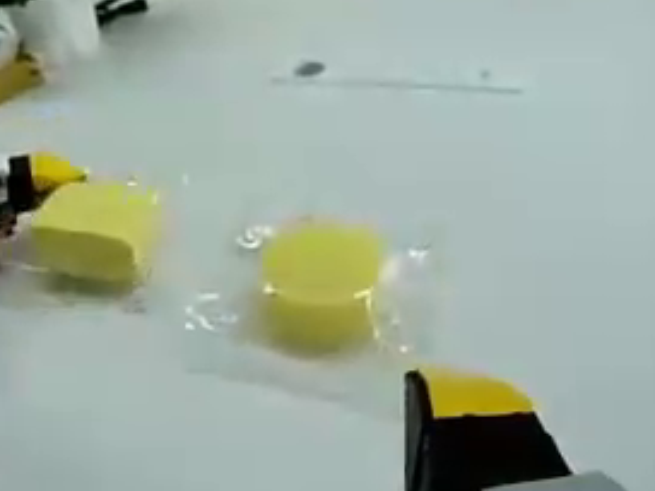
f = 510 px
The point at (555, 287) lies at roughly 0.319 m from the camera.
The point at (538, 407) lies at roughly 0.261 m from the camera.
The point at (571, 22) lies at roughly 0.631 m from the camera.
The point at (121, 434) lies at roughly 0.265 m from the camera.
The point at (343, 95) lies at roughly 0.529 m from the camera.
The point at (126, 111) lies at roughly 0.559 m from the camera.
